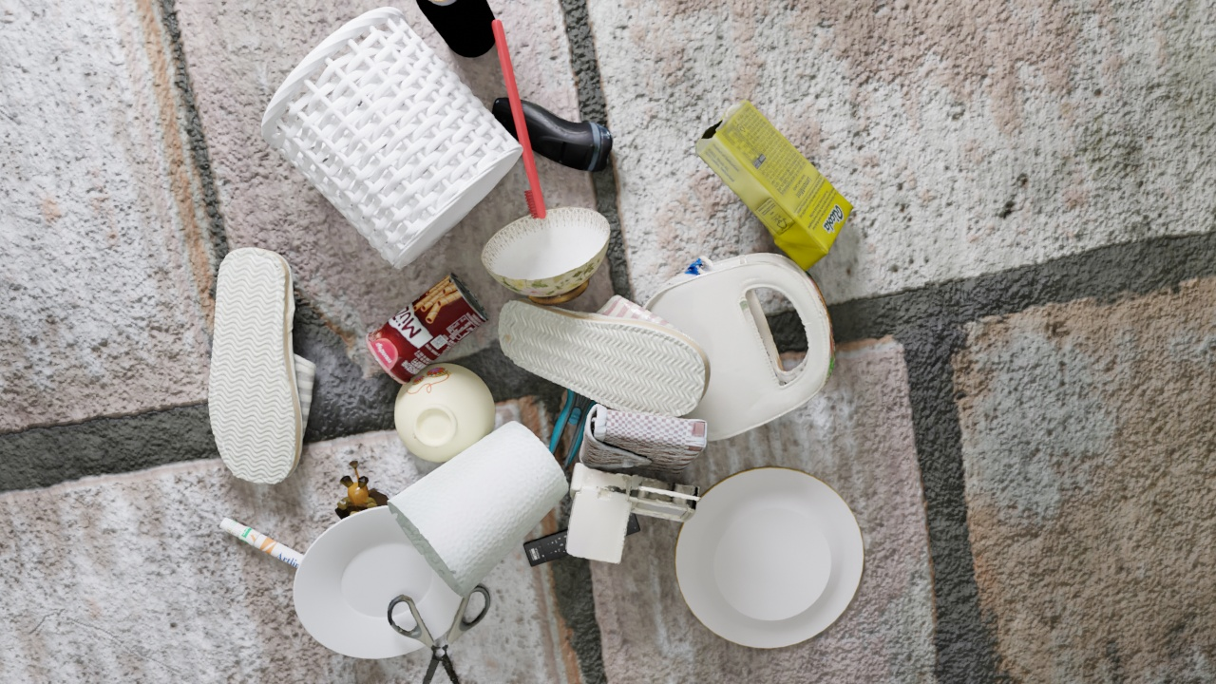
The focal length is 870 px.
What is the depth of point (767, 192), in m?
0.92
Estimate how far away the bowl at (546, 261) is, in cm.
95.5
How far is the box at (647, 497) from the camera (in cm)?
94.3
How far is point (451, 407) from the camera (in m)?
0.96
